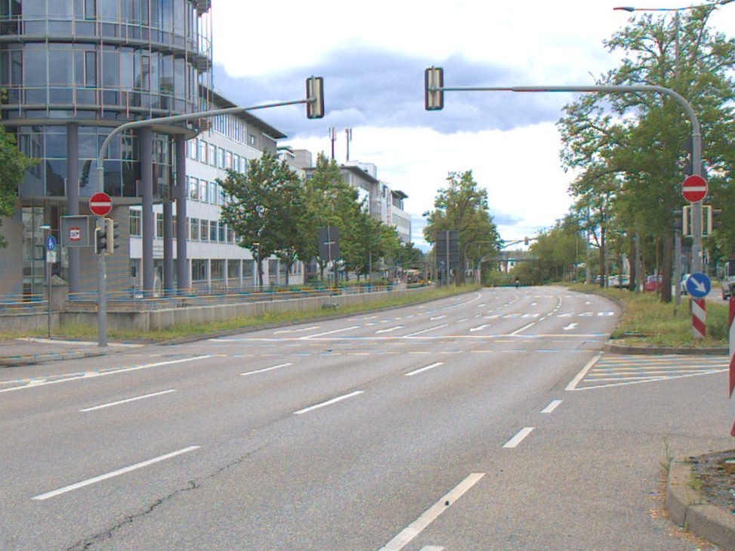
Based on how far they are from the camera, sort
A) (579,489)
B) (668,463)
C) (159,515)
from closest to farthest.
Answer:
(159,515) → (579,489) → (668,463)

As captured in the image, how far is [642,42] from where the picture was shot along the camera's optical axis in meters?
47.4

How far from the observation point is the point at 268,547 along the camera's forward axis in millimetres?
7466

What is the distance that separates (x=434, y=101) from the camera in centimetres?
2980

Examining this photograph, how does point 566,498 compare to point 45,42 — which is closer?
point 566,498

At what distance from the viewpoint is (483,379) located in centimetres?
1958

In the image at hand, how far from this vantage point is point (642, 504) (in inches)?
345

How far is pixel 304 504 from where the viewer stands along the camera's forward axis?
8.89 meters

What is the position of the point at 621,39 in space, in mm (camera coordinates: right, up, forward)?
(9730, 8695, 48613)

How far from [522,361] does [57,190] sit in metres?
47.3

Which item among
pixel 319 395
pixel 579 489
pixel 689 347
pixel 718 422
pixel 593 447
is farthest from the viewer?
pixel 689 347

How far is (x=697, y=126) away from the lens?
1465 inches

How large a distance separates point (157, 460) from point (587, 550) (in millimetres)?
5064

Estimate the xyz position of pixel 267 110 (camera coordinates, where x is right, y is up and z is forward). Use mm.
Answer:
(-2507, 3968, 30662)

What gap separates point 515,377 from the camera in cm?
2026

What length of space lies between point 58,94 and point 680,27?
3310cm

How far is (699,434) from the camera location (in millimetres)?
12479

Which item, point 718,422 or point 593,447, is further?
point 718,422

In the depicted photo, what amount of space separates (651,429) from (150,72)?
56915mm

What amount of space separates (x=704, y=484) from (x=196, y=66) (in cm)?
6716

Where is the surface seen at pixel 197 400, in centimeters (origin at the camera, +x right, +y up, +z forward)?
(-241, -170, 1730)

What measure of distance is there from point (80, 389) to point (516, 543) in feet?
44.7
